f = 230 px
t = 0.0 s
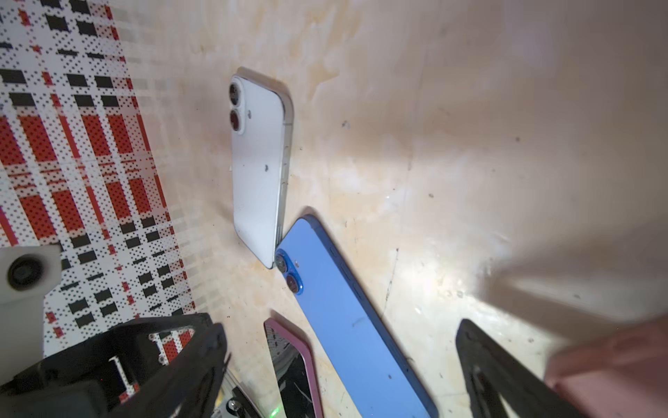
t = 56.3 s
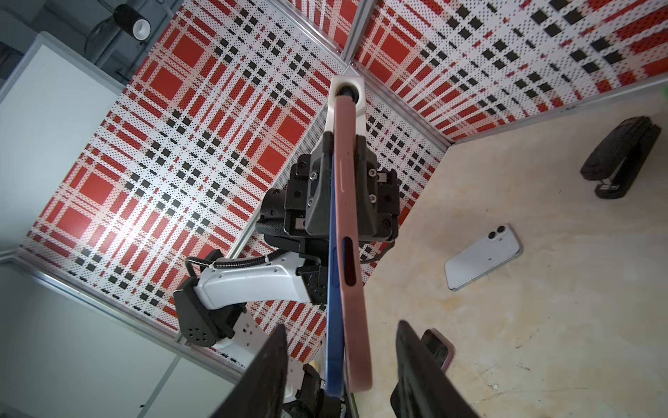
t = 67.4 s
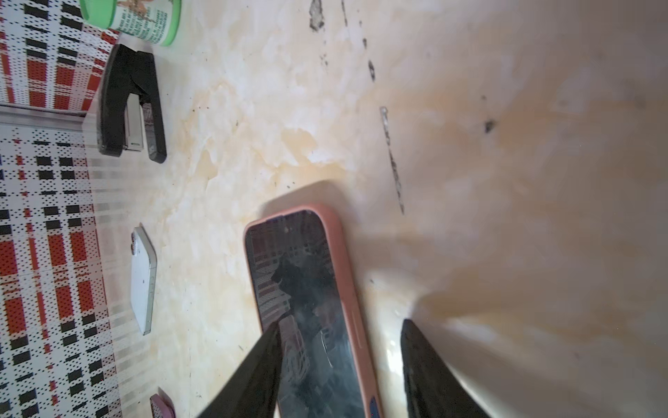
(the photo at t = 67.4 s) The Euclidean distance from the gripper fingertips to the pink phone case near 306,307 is 3.0 centimetres.
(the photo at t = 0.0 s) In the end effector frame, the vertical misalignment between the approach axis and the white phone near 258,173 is 2.3 centimetres up.
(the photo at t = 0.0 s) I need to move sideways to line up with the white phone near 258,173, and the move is 6.2 centimetres to the left.
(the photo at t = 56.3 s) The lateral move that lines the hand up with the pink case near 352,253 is 0.7 centimetres to the right.
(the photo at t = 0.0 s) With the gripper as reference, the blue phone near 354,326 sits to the right.
